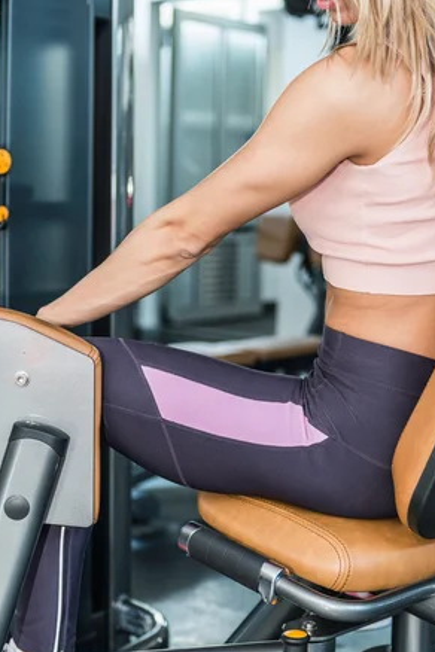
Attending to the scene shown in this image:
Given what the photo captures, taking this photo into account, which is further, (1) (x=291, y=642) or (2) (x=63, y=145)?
(2) (x=63, y=145)

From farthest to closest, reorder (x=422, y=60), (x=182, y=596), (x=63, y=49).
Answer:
1. (x=182, y=596)
2. (x=63, y=49)
3. (x=422, y=60)

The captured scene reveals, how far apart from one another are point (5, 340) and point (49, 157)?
2.81 feet

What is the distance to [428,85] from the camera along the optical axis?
4.11 feet

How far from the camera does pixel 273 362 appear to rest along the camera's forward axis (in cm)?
424

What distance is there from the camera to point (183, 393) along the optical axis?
4.43ft

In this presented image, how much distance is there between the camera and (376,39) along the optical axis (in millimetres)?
1249

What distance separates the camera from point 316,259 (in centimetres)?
500

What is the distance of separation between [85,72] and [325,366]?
103 centimetres

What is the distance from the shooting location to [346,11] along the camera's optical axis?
1.33 meters

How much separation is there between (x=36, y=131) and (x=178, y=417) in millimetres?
939

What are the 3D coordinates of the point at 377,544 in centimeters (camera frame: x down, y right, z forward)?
(26, 19, 130)

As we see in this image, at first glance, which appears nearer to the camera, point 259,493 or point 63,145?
point 259,493

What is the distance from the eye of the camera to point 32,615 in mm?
1400

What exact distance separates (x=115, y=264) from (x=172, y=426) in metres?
0.22

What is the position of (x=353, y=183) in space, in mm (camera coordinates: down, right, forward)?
(-170, 163, 1301)

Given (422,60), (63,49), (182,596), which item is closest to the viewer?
(422,60)

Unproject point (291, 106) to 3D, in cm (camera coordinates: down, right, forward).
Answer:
(-25, 8, 125)

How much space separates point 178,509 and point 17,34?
6.36ft

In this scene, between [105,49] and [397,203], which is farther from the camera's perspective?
[105,49]

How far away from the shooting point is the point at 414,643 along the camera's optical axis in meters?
1.78

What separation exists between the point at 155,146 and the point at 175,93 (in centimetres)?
39

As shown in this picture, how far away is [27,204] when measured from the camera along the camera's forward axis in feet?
6.91
